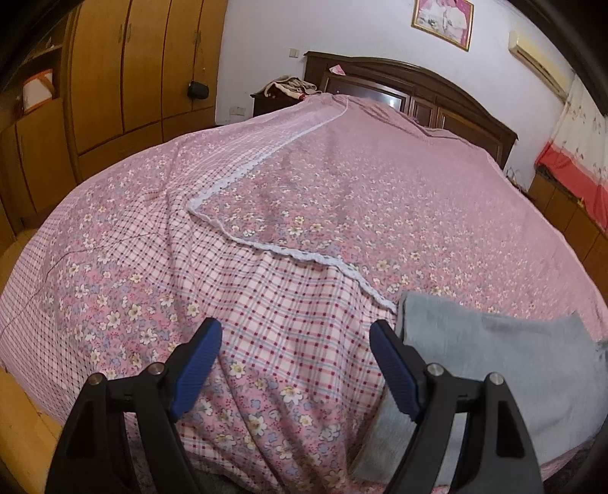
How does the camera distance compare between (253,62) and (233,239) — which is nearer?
(233,239)

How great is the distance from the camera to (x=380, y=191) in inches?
12.36

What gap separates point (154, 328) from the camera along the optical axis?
125mm

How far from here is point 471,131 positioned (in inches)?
57.95

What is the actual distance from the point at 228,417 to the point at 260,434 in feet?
0.06

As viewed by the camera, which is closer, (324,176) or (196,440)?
(196,440)

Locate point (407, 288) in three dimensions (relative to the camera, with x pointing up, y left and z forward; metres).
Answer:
(-0.023, -0.091, 0.175)

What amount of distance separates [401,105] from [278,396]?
2.24 m

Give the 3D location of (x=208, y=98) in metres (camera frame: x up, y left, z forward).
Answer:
(1.576, 0.848, 1.769)

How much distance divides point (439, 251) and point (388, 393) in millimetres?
179

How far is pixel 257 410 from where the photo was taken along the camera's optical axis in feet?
0.33

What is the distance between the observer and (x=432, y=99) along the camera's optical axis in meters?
1.46

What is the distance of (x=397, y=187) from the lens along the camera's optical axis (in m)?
0.34

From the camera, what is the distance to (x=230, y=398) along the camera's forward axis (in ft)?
0.35

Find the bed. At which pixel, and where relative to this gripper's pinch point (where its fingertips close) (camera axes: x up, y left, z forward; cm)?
[342, 182], offset (14.2, -6.5, 17.7)

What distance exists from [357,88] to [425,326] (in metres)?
2.14

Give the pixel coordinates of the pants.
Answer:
[494,364]

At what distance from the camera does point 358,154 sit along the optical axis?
0.44m
